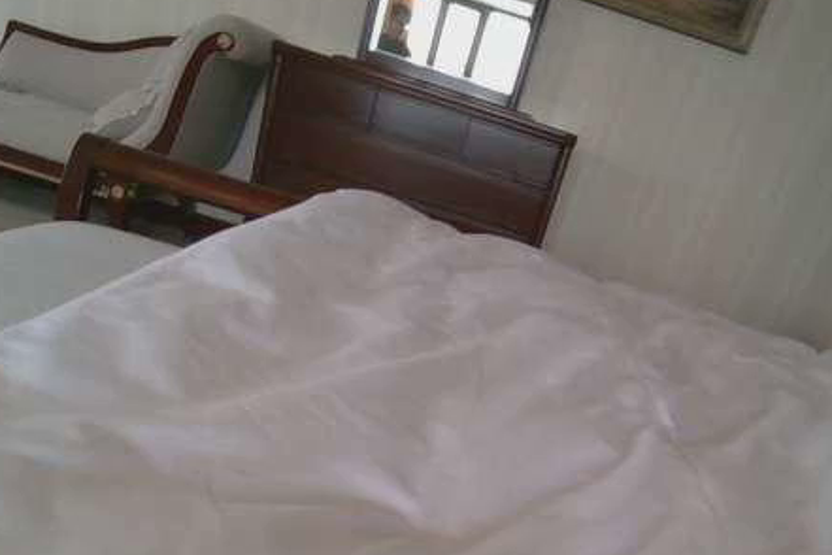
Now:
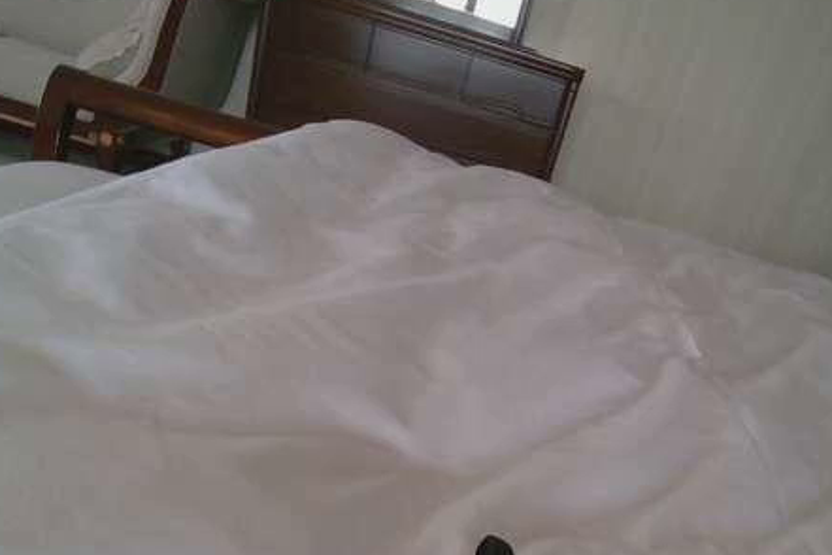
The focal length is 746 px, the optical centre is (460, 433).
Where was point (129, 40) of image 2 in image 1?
[144, 100]
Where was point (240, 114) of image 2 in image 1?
[248, 172]
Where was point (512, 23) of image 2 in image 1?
[508, 90]
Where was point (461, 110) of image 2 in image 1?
[459, 171]
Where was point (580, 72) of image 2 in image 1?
[572, 138]
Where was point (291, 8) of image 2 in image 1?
[299, 73]
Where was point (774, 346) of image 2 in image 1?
[743, 414]
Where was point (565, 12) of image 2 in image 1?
[559, 80]
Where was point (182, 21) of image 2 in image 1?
[195, 84]
